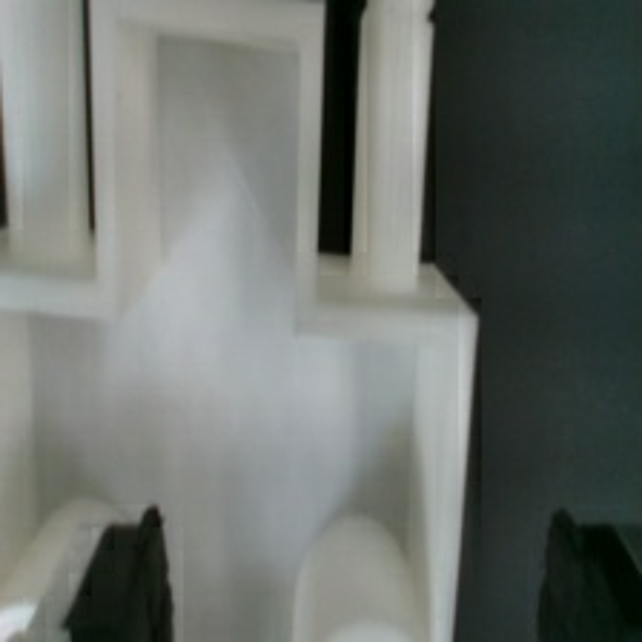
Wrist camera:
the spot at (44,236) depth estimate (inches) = 3.7
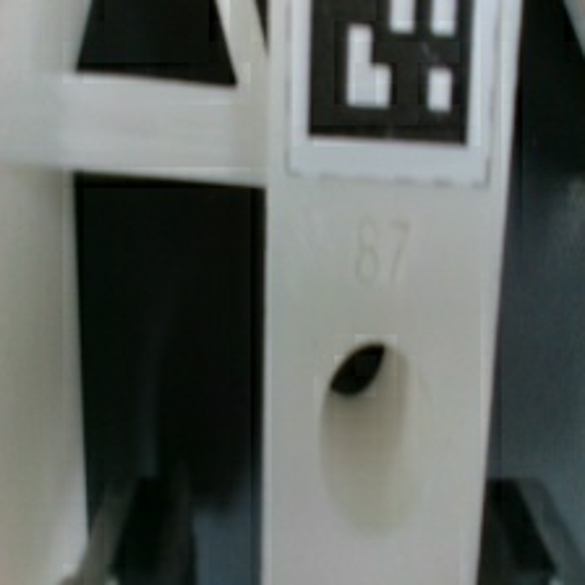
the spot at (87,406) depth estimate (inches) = 3.4
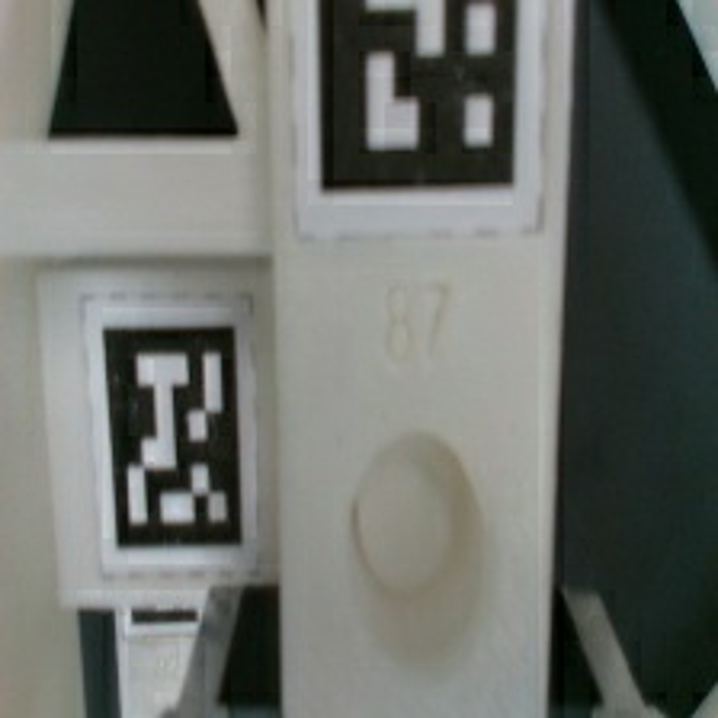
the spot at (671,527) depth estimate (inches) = 7.3
